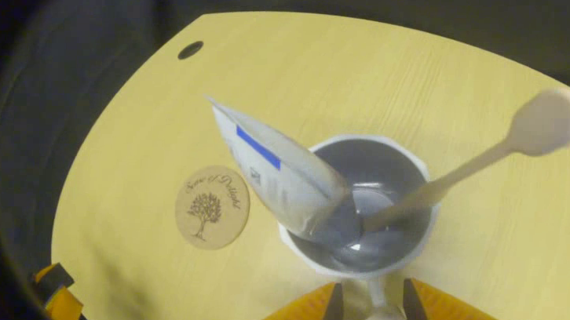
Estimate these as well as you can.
(1) What distance is point [568, 154] from the camera at? A rough figure will do. Tell me briefly.
Solution: The estimated depth of point [568, 154] from the camera is 15 centimeters.
(2) Point [176, 97]: more than 20 centimeters from the lens or not?
Solution: Yes
(3) Which is nearer to the camera, would you say: point [450, 152] or point [473, 223]? Tell me briefly.
Solution: Point [450, 152] and point [473, 223] differ in depth, and the closer of them is point [473, 223].
(4) Say the depth of point [204, 308]. A rough figure will do. Tell me briefly.
Solution: The camera sees point [204, 308] at a depth of 18 centimeters.
(5) which of point [202, 247] and point [461, 238] does the camera see from farther away
Tell me briefly.
Solution: Of point [202, 247] and point [461, 238], the more distant from the viewpoint is point [202, 247].
(6) Please compute the straight-line distance between point [204, 308] and point [568, 154]. A rough figure will do. Tell me briefly.
Solution: Straight-line distance, point [204, 308] to point [568, 154]: 40 centimeters.
